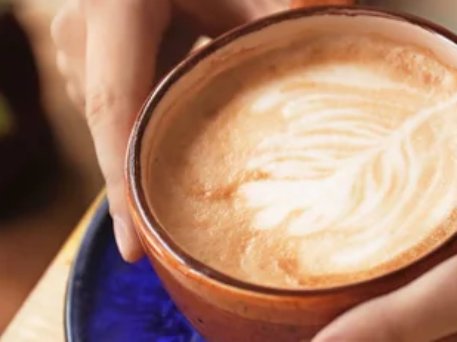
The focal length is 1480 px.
- gripper opening for the brown ceramic cup seen at (300, 311): 99 mm
